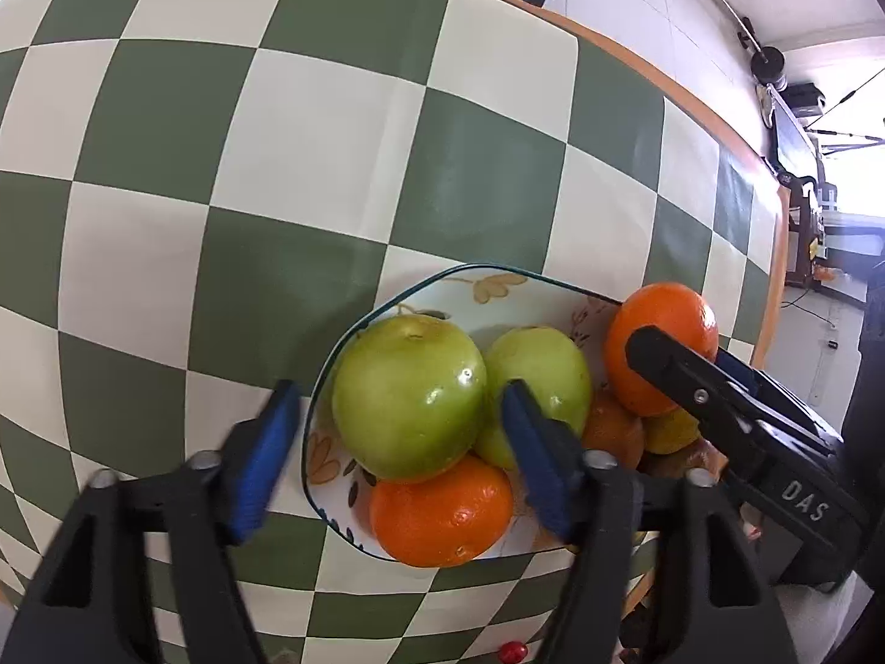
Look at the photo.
**Question:** Measured side to side, is the big green apple near (x=410, y=400) larger than 2.6cm?
**Answer:** yes

**Question:** From this vantage point, how far off is the big green apple near (x=410, y=400) in cm?
**Answer:** 10.6cm

**Question:** What's the camera depth reading for the checkered table near (x=213, y=146) in cm?
**Answer:** 13.7cm

